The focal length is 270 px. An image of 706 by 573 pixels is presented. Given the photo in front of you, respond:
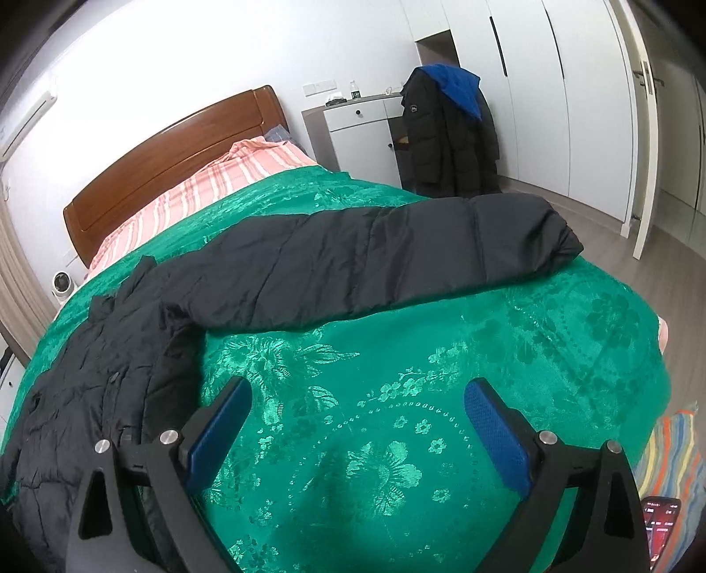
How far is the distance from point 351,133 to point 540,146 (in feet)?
4.01

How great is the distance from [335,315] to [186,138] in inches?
72.76

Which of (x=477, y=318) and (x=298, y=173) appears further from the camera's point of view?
(x=298, y=173)

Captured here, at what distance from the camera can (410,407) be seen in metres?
0.14

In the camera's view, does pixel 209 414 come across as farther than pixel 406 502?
No

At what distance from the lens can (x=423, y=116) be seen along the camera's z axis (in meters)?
1.17

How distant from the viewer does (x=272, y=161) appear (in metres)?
1.26

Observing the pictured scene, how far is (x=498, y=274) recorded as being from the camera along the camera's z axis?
17.6cm

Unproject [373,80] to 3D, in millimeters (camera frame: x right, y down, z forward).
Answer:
(132, -1762, 1635)

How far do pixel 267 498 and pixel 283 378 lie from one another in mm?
84

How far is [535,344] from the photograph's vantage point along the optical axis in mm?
139

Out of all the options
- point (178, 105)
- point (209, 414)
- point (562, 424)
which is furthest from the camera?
point (178, 105)

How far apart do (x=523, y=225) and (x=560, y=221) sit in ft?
0.12

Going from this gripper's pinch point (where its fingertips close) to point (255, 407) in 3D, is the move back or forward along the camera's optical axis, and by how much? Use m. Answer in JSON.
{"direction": "forward", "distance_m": 0.036}

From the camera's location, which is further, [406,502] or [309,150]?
[309,150]

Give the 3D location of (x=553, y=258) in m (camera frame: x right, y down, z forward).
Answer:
(0.156, -0.034, 0.173)

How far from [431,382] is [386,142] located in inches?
68.70

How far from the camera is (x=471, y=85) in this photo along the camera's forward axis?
1.10m

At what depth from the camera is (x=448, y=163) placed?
1.34 metres

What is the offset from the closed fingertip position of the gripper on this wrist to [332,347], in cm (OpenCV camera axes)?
(-1.7, -0.5, 5.9)

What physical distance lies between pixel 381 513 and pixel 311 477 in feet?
0.14

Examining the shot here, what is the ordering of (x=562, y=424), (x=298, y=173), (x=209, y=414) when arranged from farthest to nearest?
(x=298, y=173)
(x=562, y=424)
(x=209, y=414)

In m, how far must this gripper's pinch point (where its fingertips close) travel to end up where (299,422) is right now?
0.06

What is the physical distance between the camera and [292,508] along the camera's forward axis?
0.11m

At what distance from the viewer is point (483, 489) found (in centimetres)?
9.6

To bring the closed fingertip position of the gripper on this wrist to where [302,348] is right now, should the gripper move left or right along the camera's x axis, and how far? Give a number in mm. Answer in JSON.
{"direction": "left", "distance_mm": 41}

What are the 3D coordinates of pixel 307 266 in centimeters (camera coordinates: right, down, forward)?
(-4.3, -3.1, 23.5)
